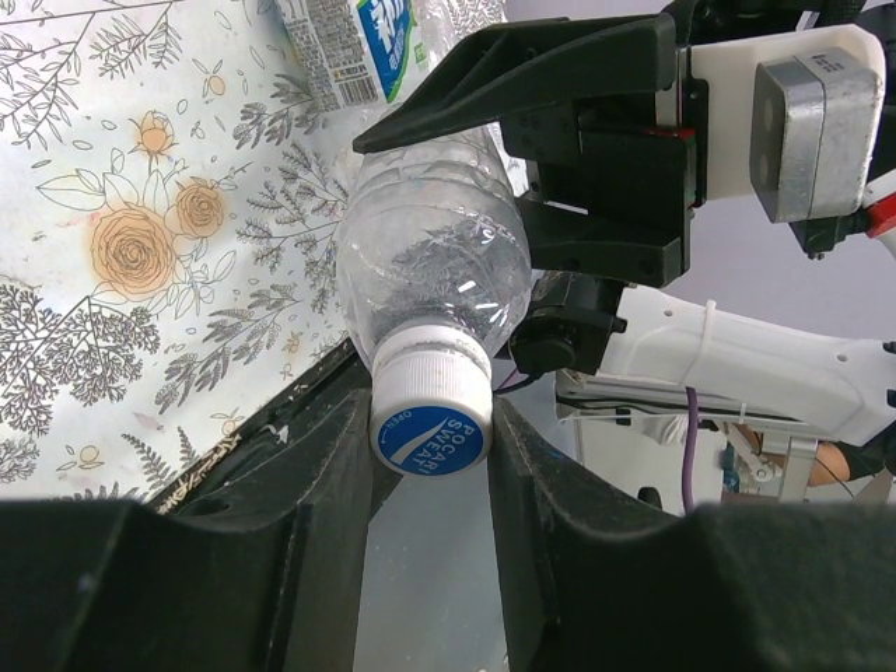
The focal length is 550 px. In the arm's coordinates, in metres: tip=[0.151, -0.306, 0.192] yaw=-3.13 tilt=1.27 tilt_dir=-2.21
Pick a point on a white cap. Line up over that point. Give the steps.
White cap: at (430, 406)
Spot straight below the gripper: (76, 378)
Gap right in the image ≈ -0.025 m, ignoring height (the point only appears right of the landing spot because of the viewpoint)
Gap up in the image ≈ 0.004 m
Image right, in the arm's axes = (cos(yaw), sin(yaw)) = (cos(-3.13), sin(-3.13)) = (-1.000, -0.012)
Image up, in the arm's axes = (-sin(yaw), cos(yaw)) = (0.012, -1.000)
Move = gap right × image right + gap up × image up = -0.025 × (-1.000, -0.012) + 0.004 × (0.012, -1.000) = (0.025, -0.004) m
New position = tip + move = (0.151, -0.306) + (0.025, -0.004) = (0.176, -0.310) m
Length of the move = √(0.025² + (-0.004)²) = 0.025 m
Lined up before the move (within 0.02 m)? 0.025 ≥ 0.02, so no
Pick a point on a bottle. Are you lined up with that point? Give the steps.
Bottle: at (434, 269)
Spot straight below the gripper: (76, 378)
Gap right in the image ≈ 0.008 m
Gap up in the image ≈ 0.039 m
Image right, in the arm's axes = (cos(yaw), sin(yaw)) = (cos(-3.13), sin(-3.13)) = (-1.000, -0.012)
Image up, in the arm's axes = (-sin(yaw), cos(yaw)) = (0.012, -1.000)
Move = gap right × image right + gap up × image up = 0.008 × (-1.000, -0.012) + 0.039 × (0.012, -1.000) = (-0.008, -0.039) m
New position = tip + move = (0.151, -0.306) + (-0.008, -0.039) = (0.143, -0.345) m
Length of the move = √((-0.008)² + (-0.039)²) = 0.040 m
Lined up (within 0.02 m)? 0.040 ≥ 0.02, so no
